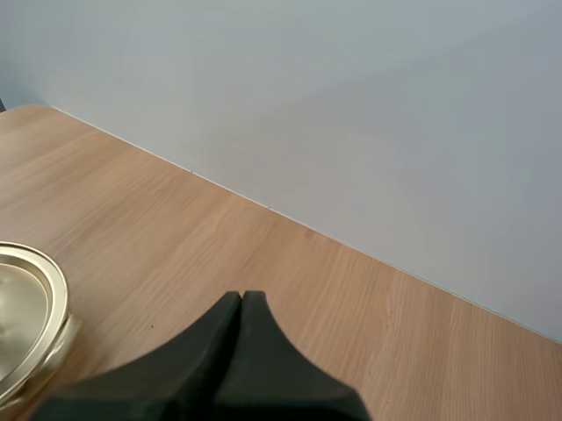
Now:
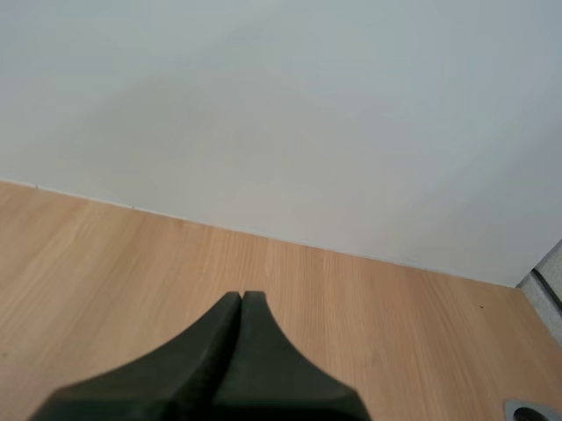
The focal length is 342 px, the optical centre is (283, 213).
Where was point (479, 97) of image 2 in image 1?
out of view
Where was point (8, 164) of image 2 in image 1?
[175, 149]
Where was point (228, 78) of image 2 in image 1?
[399, 104]
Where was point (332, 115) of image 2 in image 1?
[513, 161]
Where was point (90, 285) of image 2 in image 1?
[223, 279]
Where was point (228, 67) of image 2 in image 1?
[402, 93]
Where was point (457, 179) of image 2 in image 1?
out of view
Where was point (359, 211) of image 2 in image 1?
[513, 269]
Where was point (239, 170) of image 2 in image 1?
[383, 197]
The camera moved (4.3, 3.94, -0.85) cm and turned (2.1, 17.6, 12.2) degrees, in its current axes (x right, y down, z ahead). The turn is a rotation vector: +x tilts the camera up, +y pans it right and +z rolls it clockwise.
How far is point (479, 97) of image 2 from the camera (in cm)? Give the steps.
Match in image 1: out of view, so can't triangulate
Depth ≈ 35.7 cm
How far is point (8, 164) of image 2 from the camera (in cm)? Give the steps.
Match in image 1: (175, 149)
Lens distortion: small
Without the rotation = (175, 149) rotated by (-2.1, -17.6, -12.2) degrees = (32, 193)
Disparity in y = 193 - 164 = 29 px
Pixels from centre = 193 - 213 = -20 px
Depth = (focal length × move down - pixels from centre × move ahead) / disparity = (342 × 3.94 - (-20) × (-0.85)) / 29 = (1347.48 - 17) / 29 = 1330.48 / 29 = 45.9 cm
